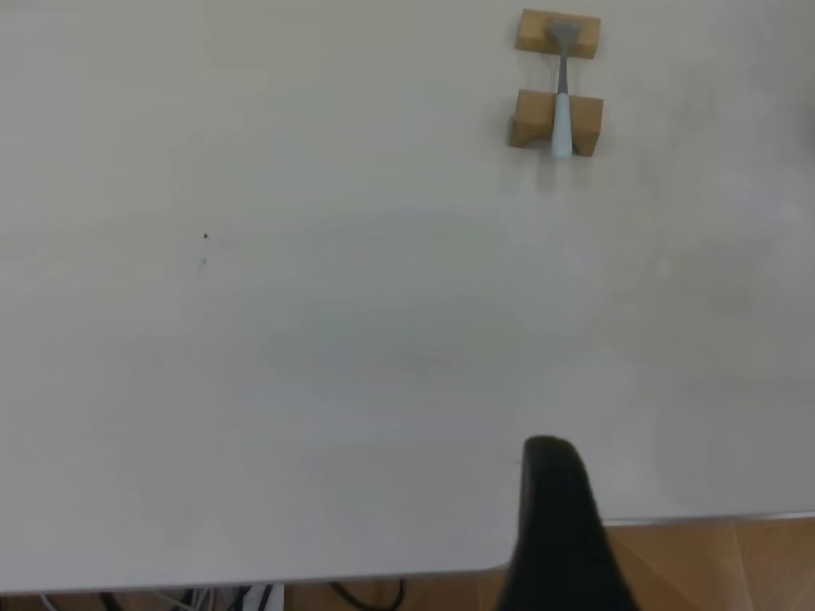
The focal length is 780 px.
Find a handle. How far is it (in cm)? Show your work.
Position in the image: (562, 134)
Edge pixels: (562, 93), (562, 158)
Span in pixels = 158 - 93 = 65 px
Actual span ~ 4.8 cm
Distance from the camera = focal length * actual span / span in pixels = 780 * 4.8 / 65 = 57.6 cm
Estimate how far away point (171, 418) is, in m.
0.484
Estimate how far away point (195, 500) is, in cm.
46.3
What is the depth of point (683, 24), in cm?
61.4
